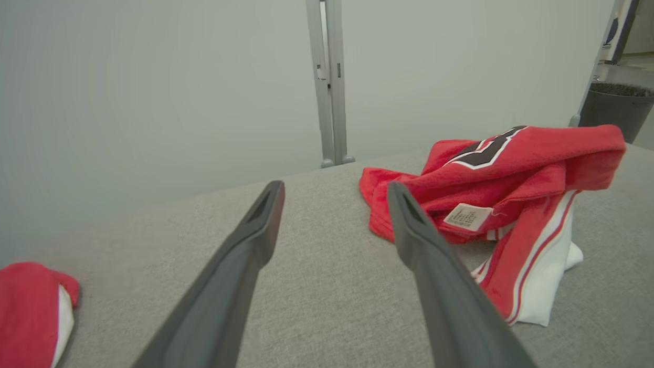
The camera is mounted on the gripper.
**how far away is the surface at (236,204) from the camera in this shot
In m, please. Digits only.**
0.360

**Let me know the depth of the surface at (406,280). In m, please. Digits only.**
0.229

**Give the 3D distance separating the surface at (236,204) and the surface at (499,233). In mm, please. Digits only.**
311

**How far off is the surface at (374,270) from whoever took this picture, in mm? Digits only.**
241

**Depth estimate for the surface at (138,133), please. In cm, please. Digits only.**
58.4

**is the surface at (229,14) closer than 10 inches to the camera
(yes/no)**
No

